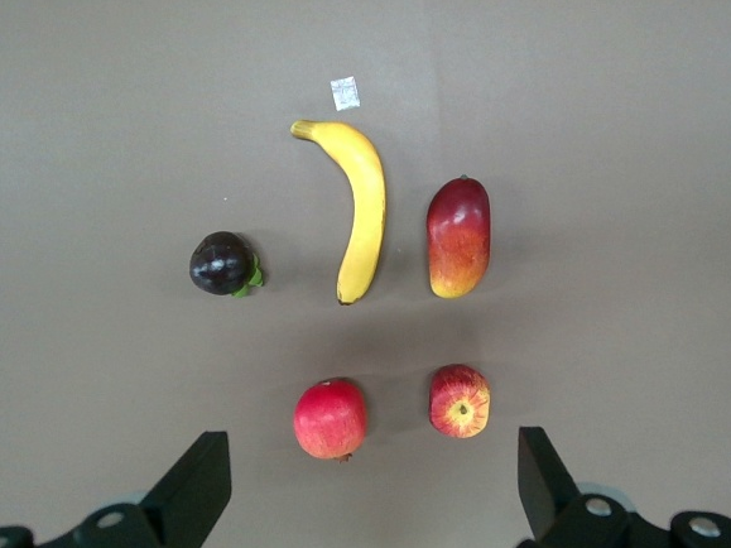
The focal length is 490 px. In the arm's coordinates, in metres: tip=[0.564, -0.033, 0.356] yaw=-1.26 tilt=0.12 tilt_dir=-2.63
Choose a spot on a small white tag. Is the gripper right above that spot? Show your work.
Small white tag: at (344, 89)
Spot straight below the gripper: (389, 245)
Error right in the picture ≈ -0.041 m
Error up in the picture ≈ 0.159 m
Picture right, in the arm's axes = (cos(yaw), sin(yaw)) = (cos(-1.26), sin(-1.26)) = (0.306, -0.952)
Picture up, in the arm's axes = (-sin(yaw), cos(yaw)) = (0.952, 0.306)
Move = error right × picture right + error up × picture up = -0.041 × (0.306, -0.952) + 0.159 × (0.952, 0.306) = (0.139, 0.088) m
New position = tip + move = (0.564, -0.033) + (0.139, 0.088) = (0.703, 0.055) m
Length of the move = √(0.139² + 0.088²) = 0.165 m
Lined up (within 0.02 m)? 0.165 ≥ 0.02, so no
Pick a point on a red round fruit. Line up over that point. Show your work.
Red round fruit: at (330, 413)
Spot straight below the gripper: (389, 245)
Error right in the picture ≈ -0.064 m
Error up in the picture ≈ -0.158 m
Picture right, in the arm's axes = (cos(yaw), sin(yaw)) = (cos(-1.26), sin(-1.26)) = (0.306, -0.952)
Picture up, in the arm's axes = (-sin(yaw), cos(yaw)) = (0.952, 0.306)
Move = error right × picture right + error up × picture up = -0.064 × (0.306, -0.952) + (-0.158) × (0.952, 0.306) = (-0.170, 0.013) m
New position = tip + move = (0.564, -0.033) + (-0.170, 0.013) = (0.394, -0.020) m
Length of the move = √((-0.170)² + 0.013²) = 0.170 m
Lined up already (within 0.02 m)? 0.170 ≥ 0.02, so no
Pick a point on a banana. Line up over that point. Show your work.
Banana: at (349, 148)
Spot straight below the gripper: (389, 245)
Error right in the picture ≈ -0.036 m
Error up in the picture ≈ 0.101 m
Picture right, in the arm's axes = (cos(yaw), sin(yaw)) = (cos(-1.26), sin(-1.26)) = (0.306, -0.952)
Picture up, in the arm's axes = (-sin(yaw), cos(yaw)) = (0.952, 0.306)
Move = error right × picture right + error up × picture up = -0.036 × (0.306, -0.952) + 0.101 × (0.952, 0.306) = (0.085, 0.065) m
New position = tip + move = (0.564, -0.033) + (0.085, 0.065) = (0.649, 0.032) m
Length of the move = √(0.085² + 0.065²) = 0.107 m
Lined up already (within 0.02 m)? 0.107 ≥ 0.02, so no
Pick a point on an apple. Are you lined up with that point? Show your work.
Apple: at (458, 392)
Spot straight below the gripper: (389, 245)
Error right in the picture ≈ 0.066 m
Error up in the picture ≈ -0.141 m
Picture right, in the arm's axes = (cos(yaw), sin(yaw)) = (cos(-1.26), sin(-1.26)) = (0.306, -0.952)
Picture up, in the arm's axes = (-sin(yaw), cos(yaw)) = (0.952, 0.306)
Move = error right × picture right + error up × picture up = 0.066 × (0.306, -0.952) + (-0.141) × (0.952, 0.306) = (-0.114, -0.106) m
New position = tip + move = (0.564, -0.033) + (-0.114, -0.106) = (0.450, -0.139) m
Length of the move = √((-0.114)² + (-0.106)²) = 0.156 m
Lined up (within 0.02 m)? 0.156 ≥ 0.02, so no
